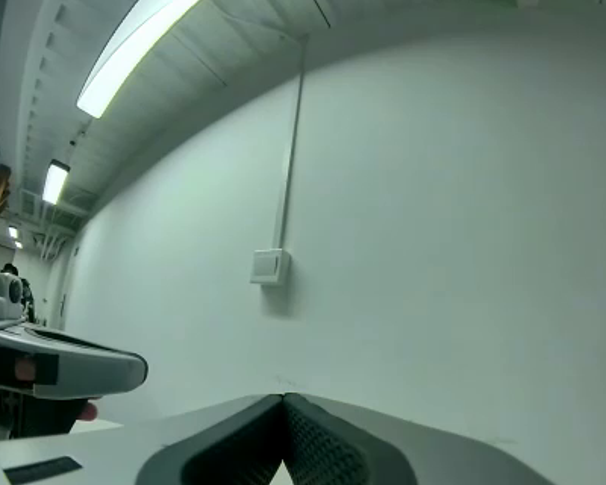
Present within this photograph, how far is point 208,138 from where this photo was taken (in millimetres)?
1108

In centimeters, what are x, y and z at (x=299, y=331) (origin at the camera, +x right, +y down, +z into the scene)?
(-0.7, 20.0, 49.3)

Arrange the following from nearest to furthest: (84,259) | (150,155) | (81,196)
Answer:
(150,155), (84,259), (81,196)

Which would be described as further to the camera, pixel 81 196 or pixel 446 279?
pixel 81 196

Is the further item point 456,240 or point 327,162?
point 327,162

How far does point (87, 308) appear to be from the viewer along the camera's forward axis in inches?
56.57

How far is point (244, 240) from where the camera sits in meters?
0.687

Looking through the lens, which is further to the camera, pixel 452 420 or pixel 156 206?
pixel 156 206

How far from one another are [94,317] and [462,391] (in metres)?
2.092

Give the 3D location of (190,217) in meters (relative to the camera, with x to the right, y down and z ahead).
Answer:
(-0.472, -0.117, 0.910)

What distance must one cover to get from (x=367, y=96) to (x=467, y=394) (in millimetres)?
805

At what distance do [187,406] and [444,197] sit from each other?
0.919m

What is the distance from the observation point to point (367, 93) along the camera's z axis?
0.677m

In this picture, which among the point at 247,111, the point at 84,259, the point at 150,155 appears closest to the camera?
the point at 247,111

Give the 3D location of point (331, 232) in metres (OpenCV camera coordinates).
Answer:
(0.067, -0.024, 0.553)

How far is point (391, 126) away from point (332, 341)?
564 millimetres

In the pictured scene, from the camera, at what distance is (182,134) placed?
1.370 m

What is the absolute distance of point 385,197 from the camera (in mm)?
519

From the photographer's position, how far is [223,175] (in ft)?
2.918

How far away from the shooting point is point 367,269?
1.565 feet

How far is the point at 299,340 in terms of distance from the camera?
1.588 feet

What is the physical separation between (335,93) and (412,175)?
453 mm

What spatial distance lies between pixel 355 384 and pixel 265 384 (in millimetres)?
222
